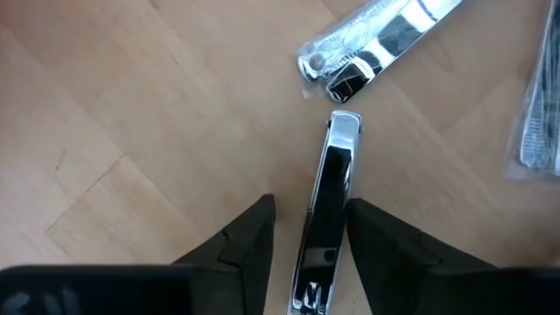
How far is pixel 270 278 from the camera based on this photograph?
106 mm

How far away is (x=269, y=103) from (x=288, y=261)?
5.9 centimetres

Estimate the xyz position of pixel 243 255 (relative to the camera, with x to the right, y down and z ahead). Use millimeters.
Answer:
(-8, 21, 62)

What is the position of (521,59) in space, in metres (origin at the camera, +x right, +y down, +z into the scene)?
(0.087, -0.036, 0.102)

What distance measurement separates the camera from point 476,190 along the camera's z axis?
0.106 meters

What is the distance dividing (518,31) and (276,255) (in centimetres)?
11.9

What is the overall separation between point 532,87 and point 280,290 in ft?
0.389

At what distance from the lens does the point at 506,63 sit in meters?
0.102

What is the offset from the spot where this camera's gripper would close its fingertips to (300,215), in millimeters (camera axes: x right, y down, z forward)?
(-3, 2, -4)

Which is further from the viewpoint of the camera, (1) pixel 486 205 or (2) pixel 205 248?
(1) pixel 486 205

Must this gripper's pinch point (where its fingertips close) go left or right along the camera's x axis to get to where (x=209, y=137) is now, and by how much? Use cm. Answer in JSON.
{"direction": "left", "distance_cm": 3.6}

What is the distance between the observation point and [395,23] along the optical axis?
0.320 feet

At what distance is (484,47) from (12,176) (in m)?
0.176

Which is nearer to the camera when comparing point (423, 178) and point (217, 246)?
point (217, 246)

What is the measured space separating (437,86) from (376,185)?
0.137ft

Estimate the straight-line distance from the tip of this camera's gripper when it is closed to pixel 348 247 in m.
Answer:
0.022

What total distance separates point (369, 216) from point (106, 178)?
9.2cm

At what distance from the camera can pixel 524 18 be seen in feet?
0.329

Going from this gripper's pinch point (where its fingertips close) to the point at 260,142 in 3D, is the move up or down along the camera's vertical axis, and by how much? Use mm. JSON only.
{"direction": "up", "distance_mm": 25}

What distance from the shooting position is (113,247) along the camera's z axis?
10.4 cm

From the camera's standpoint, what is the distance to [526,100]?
0.338ft

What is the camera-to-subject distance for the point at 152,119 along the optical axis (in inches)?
3.95

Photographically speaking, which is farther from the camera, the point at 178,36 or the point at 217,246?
the point at 178,36

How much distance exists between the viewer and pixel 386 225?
0.079 meters

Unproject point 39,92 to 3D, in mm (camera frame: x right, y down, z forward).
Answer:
(-84, -23, 98)
